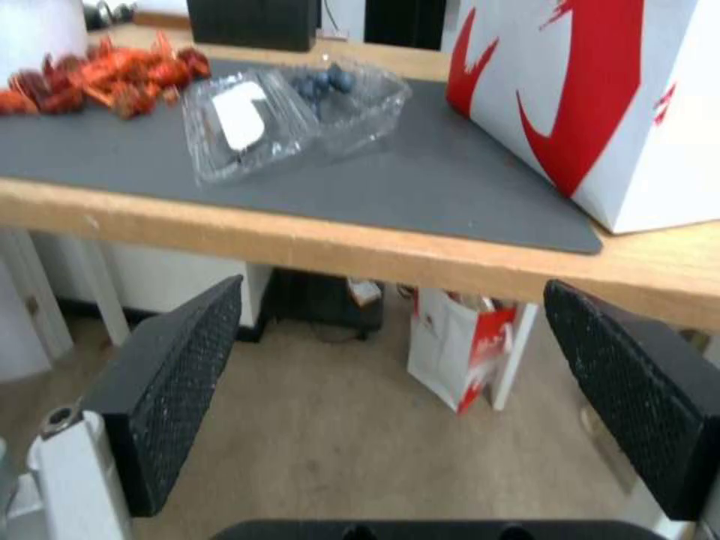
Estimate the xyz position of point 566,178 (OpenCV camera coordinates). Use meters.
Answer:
(0.183, -0.063, 0.317)

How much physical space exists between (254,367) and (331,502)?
42.6 cm

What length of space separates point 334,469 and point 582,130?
0.893m

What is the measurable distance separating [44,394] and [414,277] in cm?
133.6

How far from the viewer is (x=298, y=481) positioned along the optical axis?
968 mm

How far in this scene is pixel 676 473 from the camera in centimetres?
7.0

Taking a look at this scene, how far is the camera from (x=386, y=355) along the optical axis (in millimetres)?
1253

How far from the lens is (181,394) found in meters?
0.083

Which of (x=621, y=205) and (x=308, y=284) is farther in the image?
(x=308, y=284)

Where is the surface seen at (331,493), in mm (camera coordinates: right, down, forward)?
(-74, 436, 954)

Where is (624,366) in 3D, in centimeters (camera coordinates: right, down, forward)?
(6.1, 1.6, 8.3)

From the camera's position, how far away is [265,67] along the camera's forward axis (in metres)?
0.598

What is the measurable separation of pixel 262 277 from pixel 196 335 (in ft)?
3.976

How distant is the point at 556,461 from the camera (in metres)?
1.050

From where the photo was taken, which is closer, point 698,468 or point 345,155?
point 698,468

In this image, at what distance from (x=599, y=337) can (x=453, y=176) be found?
0.267m

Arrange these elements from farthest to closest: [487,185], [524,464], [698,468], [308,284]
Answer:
[308,284], [524,464], [487,185], [698,468]

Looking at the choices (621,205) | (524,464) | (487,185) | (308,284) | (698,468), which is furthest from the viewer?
(308,284)

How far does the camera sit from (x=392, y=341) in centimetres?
129.6

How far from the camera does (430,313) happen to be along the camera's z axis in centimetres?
107.3

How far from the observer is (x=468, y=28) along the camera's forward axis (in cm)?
42.7

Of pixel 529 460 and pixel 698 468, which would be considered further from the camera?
pixel 529 460

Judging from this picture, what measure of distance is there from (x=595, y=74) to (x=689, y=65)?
0.054 m
